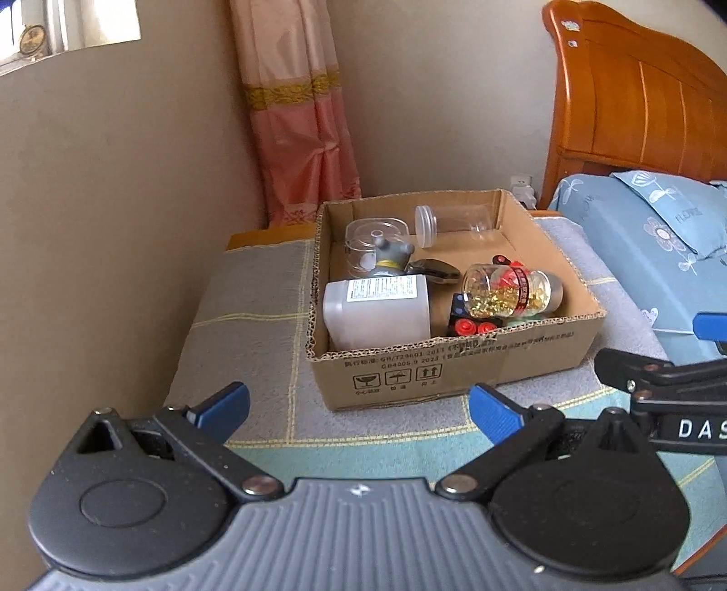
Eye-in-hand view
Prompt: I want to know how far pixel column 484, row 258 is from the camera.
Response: ~0.40m

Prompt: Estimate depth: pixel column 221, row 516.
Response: ~0.05m

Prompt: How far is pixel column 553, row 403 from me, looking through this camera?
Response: ~0.26m

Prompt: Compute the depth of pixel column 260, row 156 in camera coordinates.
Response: ~0.77m

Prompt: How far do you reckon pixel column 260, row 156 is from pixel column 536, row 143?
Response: ~0.94m

